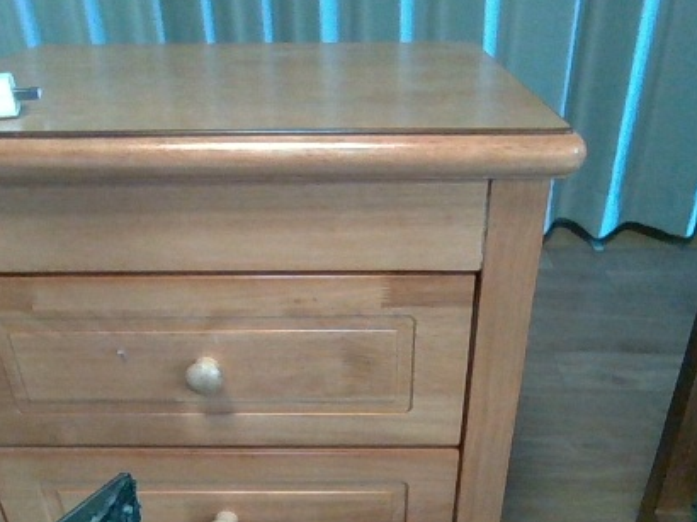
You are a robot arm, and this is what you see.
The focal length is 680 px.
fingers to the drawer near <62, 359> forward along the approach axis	33.1 centimetres.
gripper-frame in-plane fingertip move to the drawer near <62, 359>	21.2 centimetres left; 18.4 centimetres down.
